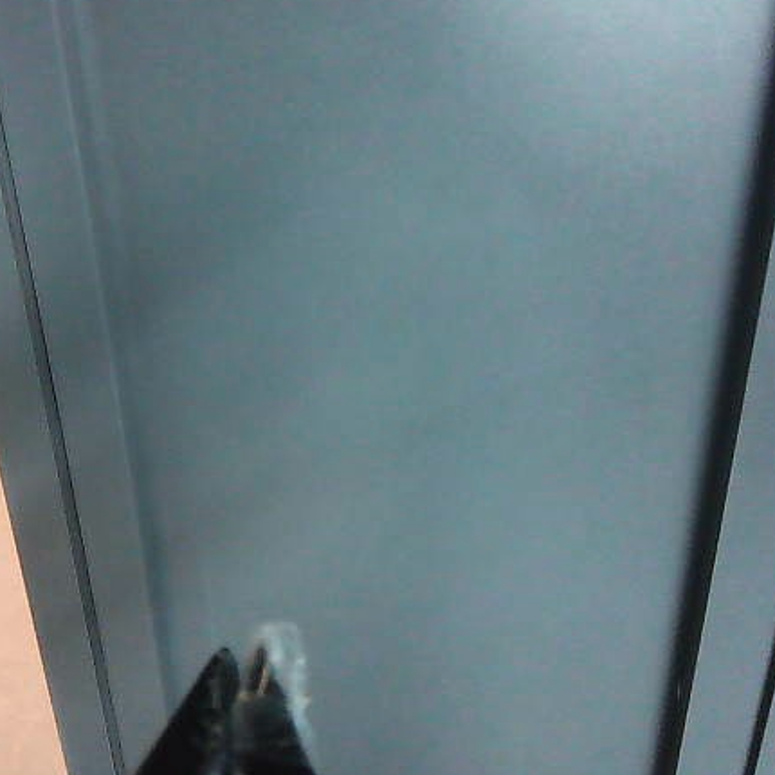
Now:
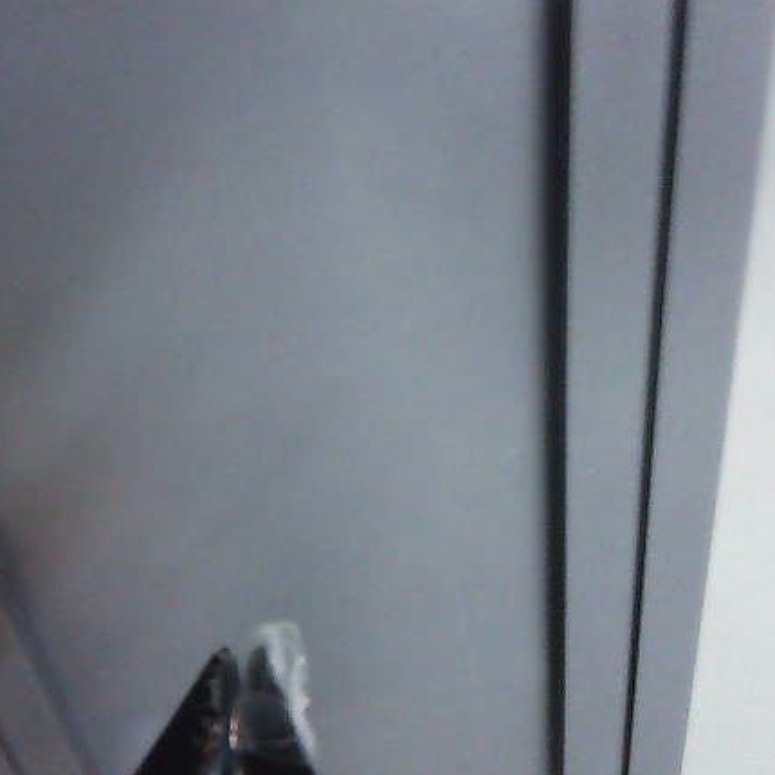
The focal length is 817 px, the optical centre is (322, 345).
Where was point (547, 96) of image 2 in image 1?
[667, 723]
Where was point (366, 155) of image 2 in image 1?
[532, 733]
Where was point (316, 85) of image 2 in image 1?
[506, 693]
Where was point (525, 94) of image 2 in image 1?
[651, 720]
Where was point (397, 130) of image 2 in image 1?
[557, 724]
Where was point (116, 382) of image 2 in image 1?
out of view
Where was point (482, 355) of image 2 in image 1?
out of view
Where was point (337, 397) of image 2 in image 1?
out of view
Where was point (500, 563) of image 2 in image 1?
out of view
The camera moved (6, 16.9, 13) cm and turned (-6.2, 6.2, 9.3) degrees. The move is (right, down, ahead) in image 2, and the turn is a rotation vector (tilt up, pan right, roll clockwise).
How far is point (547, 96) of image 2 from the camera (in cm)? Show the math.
Match in image 1: (667, 723)
Lens distortion: small
Without the rotation = (667, 723) rotated by (6.2, -6.2, -9.3) degrees = (601, 560)
Parallax in y = 560 - 96 = 464 px
Pixels from centre = 560 - 345 = 215 px
Depth = (focal length * move down - pixels from centre * move ahead) / parallax = (817 * 16.9 - 215 * 13) / 464 = (13807.3 - 2795) / 464 = 11012.3 / 464 = 23.7 cm
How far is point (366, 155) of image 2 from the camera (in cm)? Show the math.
Match in image 1: (532, 733)
Lens distortion: small
Without the rotation = (532, 733) rotated by (6.2, -6.2, -9.3) degrees = (482, 593)
Parallax in y = 593 - 155 = 438 px
Pixels from centre = 593 - 345 = 248 px
Depth = (focal length * move down - pixels from centre * move ahead) / parallax = (817 * 16.9 - 248 * 13) / 438 = (13807.3 - 3224) / 438 = 10583.3 / 438 = 24.2 cm
